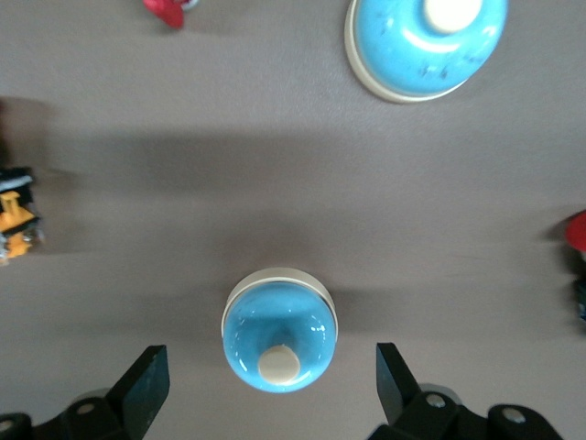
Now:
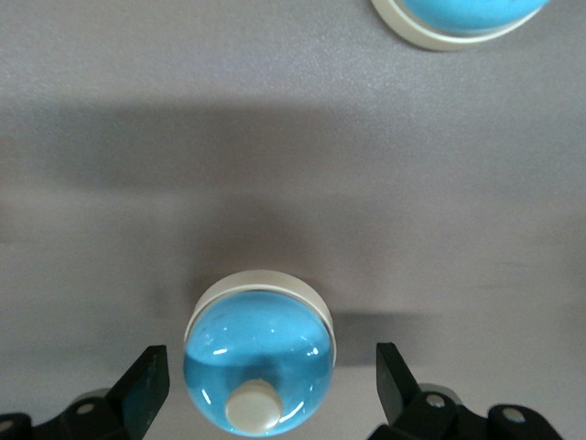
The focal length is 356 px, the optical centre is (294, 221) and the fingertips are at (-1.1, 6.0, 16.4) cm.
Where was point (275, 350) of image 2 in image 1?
[292, 325]
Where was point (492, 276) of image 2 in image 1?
[455, 267]
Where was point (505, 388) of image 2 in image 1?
[472, 356]
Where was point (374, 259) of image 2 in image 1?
[364, 256]
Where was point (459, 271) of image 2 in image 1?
[429, 264]
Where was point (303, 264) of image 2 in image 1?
[310, 262]
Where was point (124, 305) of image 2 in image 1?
[170, 294]
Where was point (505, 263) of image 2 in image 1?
[465, 257]
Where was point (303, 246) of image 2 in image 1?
[309, 248]
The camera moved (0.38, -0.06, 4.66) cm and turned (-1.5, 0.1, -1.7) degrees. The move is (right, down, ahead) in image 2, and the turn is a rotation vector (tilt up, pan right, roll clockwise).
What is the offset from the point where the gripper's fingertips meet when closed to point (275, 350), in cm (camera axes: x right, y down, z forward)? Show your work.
Same point in image 1: (292, 325)
Lens distortion: small
Corrected for the turn = (292, 325) rotated by (1.5, -0.1, 1.7) degrees = (288, 315)
Disparity in y = 315 - 350 = -35 px
Pixels from centre = 315 - 221 = 94 px
Depth = (focal length * move down - pixels from centre * move ahead) / disparity = (356 * (-0.06) - 94 * 4.66) / (-35) = (-21.36 - 438.04) / (-35) = -459.4 / (-35) = 13.1 cm
Right of the camera = (x - centre x) * depth / focal length = (275 - 294) * 13.1 / 356 = -0.7 cm
Down from the camera = (y - centre y) * depth / focal length = (350 - 221) * 13.1 / 356 = 4.7 cm
From the fingertips = (right, down, depth) - fingertips = (-0.7, 4.7, 13.1) - (-1.1, 6.0, 16.4) = (0.4, -1.3, -3.3) cm
Between the fingers? maybe
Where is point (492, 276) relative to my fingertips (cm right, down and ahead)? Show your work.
Same point in image 1: (455, 267)
Lens distortion: small
Corrected for the turn = (455, 267) rotated by (1.5, -0.1, 1.7) degrees = (452, 262)
Disparity in x = 452 - 492 = -40 px
Pixels from centre = 452 - 294 = 158 px
Depth = (focal length * move right - pixels from centre * move ahead) / disparity = (356 * 0.38 - 158 * 4.66) / (-40) = (135.28 - 736.28) / (-40) = -601 / (-40) = 15.0 cm
Right of the camera = (x - centre x) * depth / focal length = (492 - 294) * 15.0 / 356 = 8.3 cm
Down from the camera = (y - centre y) * depth / focal length = (276 - 221) * 15.0 / 356 = 2.3 cm
From the fingertips = (right, down, depth) - fingertips = (8.3, 2.3, 15.0) - (-1.1, 6.0, 16.4) = (9.4, -3.7, -1.4) cm
Between the fingers? no
